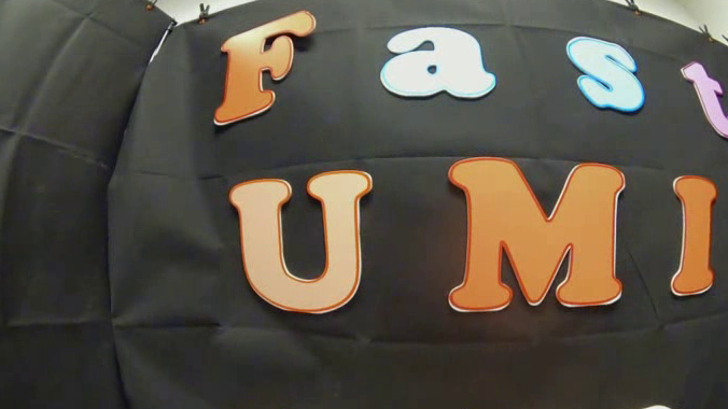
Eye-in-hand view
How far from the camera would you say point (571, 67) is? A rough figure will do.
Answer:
26 inches
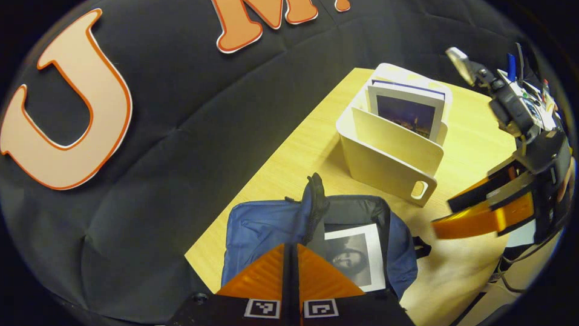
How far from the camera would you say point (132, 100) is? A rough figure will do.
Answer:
8 inches
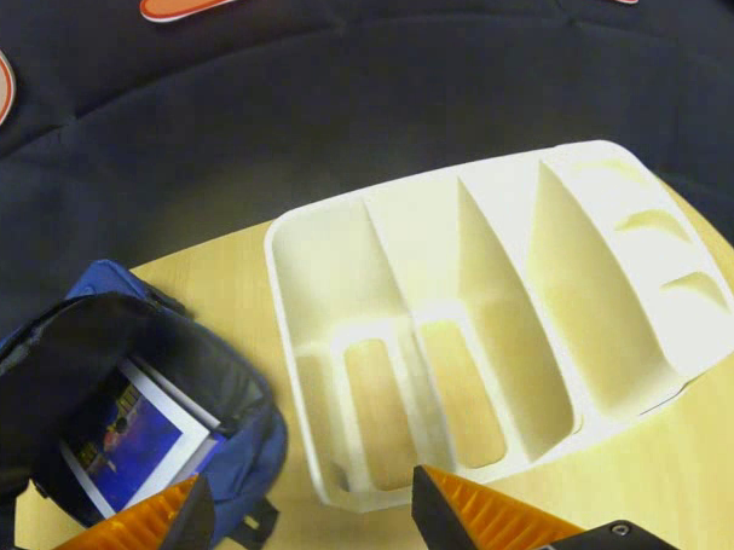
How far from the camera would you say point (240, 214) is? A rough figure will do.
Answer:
20 inches
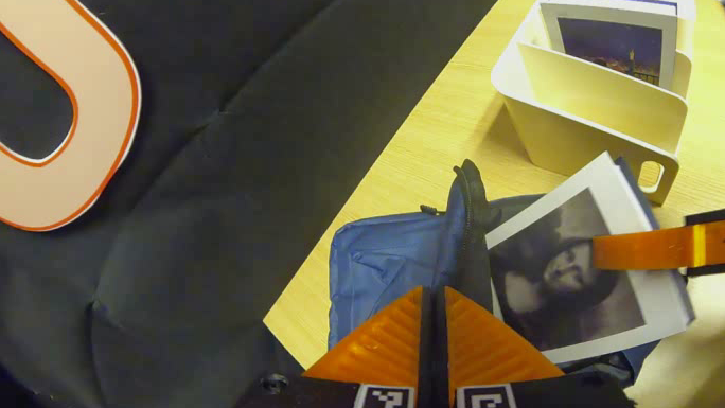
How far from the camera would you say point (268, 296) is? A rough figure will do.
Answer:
23 inches
